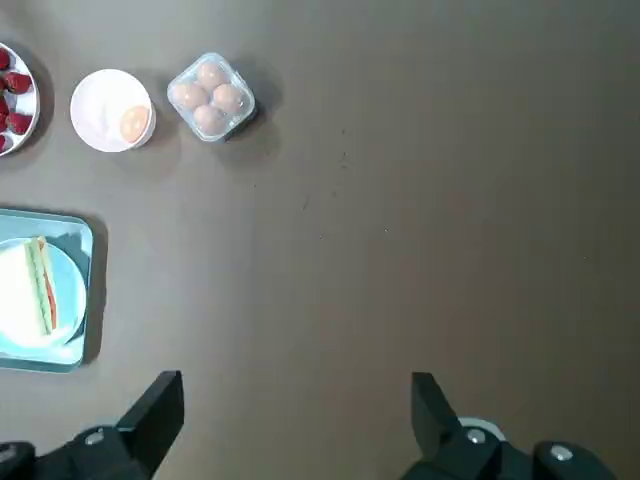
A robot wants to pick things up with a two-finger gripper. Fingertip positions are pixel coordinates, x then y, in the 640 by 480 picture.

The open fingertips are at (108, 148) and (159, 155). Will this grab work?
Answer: No

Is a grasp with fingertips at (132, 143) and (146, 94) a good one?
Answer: No

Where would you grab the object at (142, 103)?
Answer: [[114, 112], [160, 136]]

